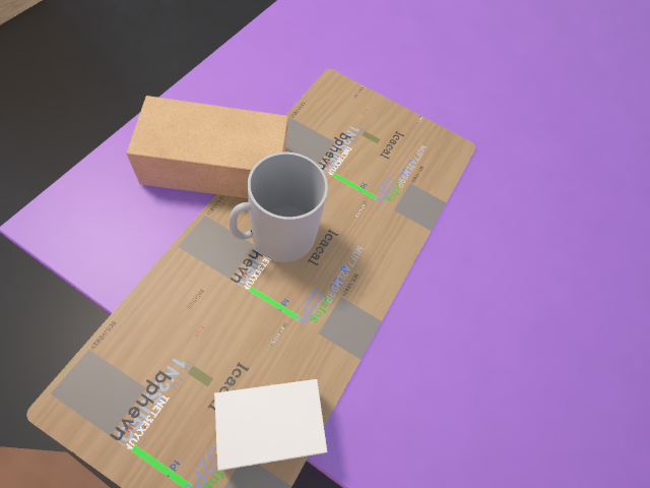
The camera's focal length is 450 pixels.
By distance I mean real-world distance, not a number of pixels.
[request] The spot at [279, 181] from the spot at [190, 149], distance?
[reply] about 13 cm
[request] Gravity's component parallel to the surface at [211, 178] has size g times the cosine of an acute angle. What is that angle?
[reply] about 0 degrees
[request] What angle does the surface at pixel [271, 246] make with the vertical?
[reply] about 2 degrees
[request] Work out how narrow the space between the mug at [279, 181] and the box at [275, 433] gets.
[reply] about 17 cm
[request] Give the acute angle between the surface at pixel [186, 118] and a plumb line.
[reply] about 90 degrees
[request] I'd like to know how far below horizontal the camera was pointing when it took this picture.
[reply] about 63 degrees
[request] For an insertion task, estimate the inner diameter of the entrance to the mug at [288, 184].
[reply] about 9 cm
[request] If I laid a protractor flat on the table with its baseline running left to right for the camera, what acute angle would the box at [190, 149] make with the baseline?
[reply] about 4 degrees
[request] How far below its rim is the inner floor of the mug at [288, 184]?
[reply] about 12 cm
